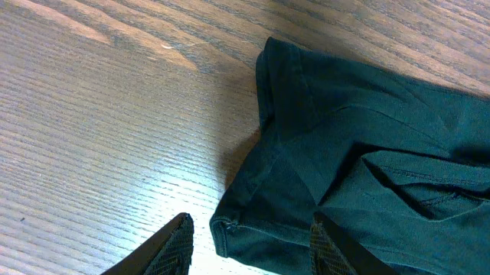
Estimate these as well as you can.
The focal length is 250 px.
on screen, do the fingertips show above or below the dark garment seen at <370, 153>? below
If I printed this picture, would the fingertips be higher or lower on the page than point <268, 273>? higher
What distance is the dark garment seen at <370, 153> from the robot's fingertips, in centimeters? 11.3
